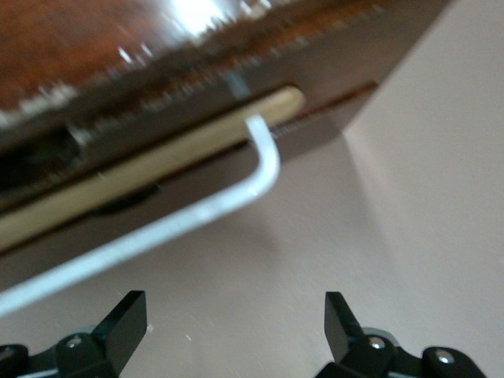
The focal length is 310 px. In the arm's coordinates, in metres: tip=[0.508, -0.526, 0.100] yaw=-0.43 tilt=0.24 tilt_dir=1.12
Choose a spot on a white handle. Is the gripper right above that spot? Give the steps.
White handle: pixel (198, 208)
Spot straight below the gripper: (243, 280)
Gap right in the picture ≈ -0.012 m
Gap up in the picture ≈ 0.050 m
Picture right, in the arm's axes = (cos(yaw), sin(yaw)) = (cos(-0.43), sin(-0.43)) = (0.909, -0.417)
Picture up, in the arm's axes = (-sin(yaw), cos(yaw)) = (0.417, 0.909)
Move = gap right × picture right + gap up × picture up = -0.012 × (0.909, -0.417) + 0.050 × (0.417, 0.909) = (0.010, 0.050) m
New position = tip + move = (0.508, -0.526) + (0.010, 0.050) = (0.518, -0.476) m
Distance to move = √(0.010² + 0.050²) = 0.051 m
Lined up (within 0.02 m)? 0.051 ≥ 0.02, so no
